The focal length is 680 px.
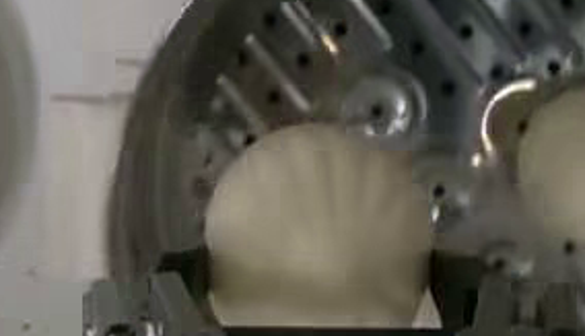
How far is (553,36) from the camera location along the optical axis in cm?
32.2

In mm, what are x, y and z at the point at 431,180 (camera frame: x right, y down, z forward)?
(70, 6, 343)

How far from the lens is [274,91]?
33.0 cm

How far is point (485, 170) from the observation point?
34.1cm

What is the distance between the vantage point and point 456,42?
32.3cm

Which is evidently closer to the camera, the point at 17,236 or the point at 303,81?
the point at 303,81

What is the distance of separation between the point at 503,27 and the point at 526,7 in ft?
0.047

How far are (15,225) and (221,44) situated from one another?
27.0 cm

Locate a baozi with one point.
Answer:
[320,227]

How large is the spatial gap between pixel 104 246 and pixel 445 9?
190mm

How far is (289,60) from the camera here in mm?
325

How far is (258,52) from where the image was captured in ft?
1.061

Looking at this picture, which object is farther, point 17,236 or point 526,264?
point 17,236

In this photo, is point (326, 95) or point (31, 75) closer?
point (326, 95)

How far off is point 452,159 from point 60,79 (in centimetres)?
28.3

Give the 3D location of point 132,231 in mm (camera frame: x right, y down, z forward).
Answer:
(-68, 27, 291)

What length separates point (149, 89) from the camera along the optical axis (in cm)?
25.2

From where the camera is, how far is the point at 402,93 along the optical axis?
33.0 centimetres
